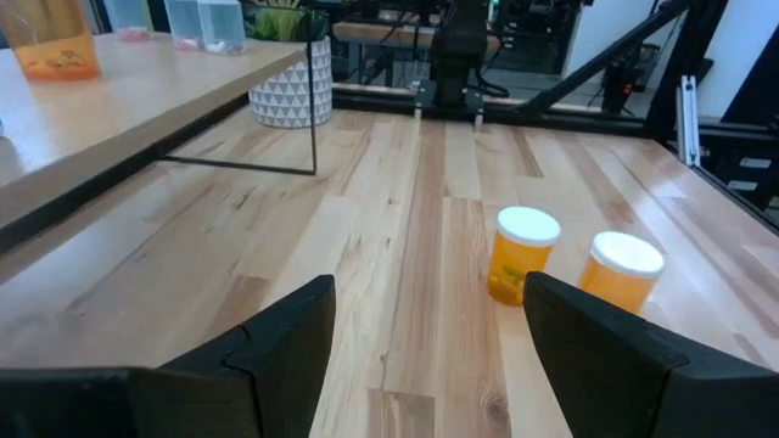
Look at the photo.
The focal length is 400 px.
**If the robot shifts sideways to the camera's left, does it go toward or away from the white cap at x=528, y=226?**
Away from

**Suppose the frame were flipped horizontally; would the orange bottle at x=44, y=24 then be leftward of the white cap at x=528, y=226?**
No

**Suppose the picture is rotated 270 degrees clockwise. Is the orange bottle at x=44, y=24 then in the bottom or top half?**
Bottom

